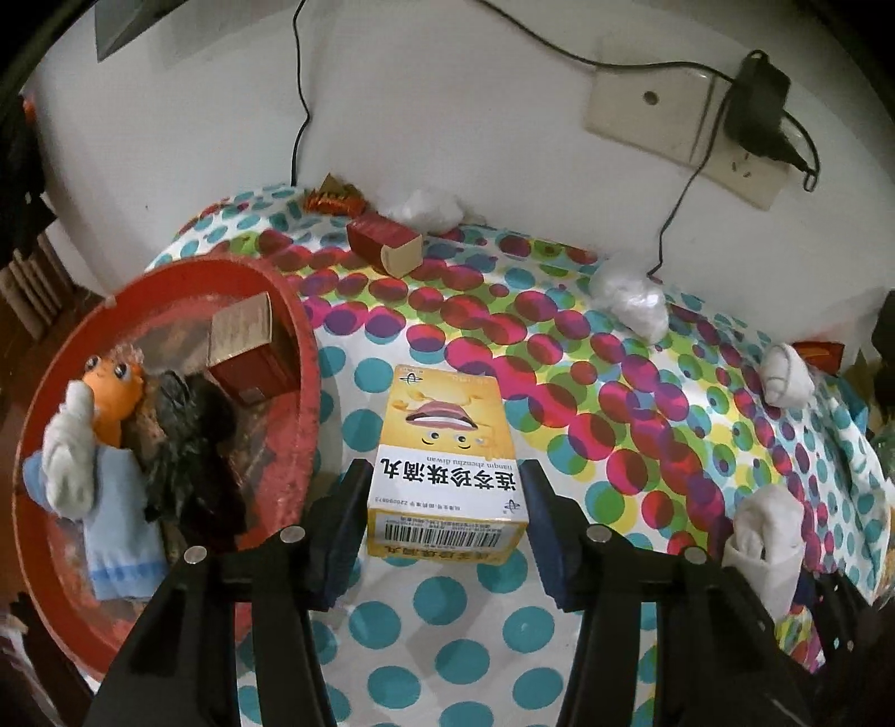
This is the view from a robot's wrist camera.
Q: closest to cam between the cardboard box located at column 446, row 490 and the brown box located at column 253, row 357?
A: cardboard box
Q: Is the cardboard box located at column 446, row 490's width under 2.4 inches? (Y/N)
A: Y
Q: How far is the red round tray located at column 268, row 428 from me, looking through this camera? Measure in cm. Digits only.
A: 18.3
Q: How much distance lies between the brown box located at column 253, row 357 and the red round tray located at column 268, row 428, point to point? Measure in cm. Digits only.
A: 4.5
